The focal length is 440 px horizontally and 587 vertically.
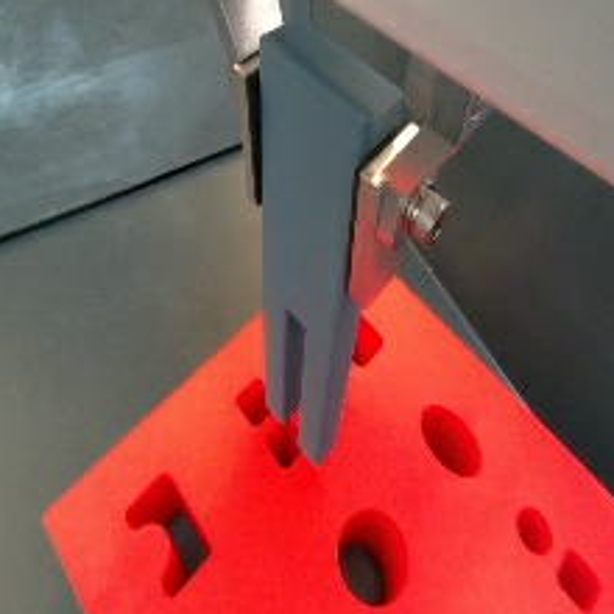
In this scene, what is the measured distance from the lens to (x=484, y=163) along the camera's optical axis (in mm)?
321

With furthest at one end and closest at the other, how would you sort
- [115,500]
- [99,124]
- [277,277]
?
1. [99,124]
2. [115,500]
3. [277,277]

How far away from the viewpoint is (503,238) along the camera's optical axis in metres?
0.319

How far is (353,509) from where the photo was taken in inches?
8.91

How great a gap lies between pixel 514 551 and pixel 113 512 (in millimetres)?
205

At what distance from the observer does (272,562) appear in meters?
0.211

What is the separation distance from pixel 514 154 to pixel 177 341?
10.23 inches

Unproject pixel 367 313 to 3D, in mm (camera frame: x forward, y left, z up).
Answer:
(285, -39, -3)

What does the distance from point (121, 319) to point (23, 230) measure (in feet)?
0.367

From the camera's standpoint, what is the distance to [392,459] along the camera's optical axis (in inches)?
9.49

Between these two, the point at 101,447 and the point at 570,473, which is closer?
the point at 570,473

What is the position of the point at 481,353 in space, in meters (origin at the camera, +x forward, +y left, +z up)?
(0.340, -0.135, -0.027)

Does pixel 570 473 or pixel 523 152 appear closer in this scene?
pixel 570 473

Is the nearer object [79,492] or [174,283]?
[79,492]

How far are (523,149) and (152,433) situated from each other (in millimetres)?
273

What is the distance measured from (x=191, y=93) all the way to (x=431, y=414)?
0.986ft

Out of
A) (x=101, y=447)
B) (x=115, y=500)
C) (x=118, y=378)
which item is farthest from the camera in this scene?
(x=118, y=378)

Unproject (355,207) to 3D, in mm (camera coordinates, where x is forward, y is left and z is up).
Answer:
(123, -14, 21)

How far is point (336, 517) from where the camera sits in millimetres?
224

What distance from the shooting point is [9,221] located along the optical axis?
34.6 centimetres

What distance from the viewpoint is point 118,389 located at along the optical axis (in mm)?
300

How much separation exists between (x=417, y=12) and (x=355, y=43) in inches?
14.11

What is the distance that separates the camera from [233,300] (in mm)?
342
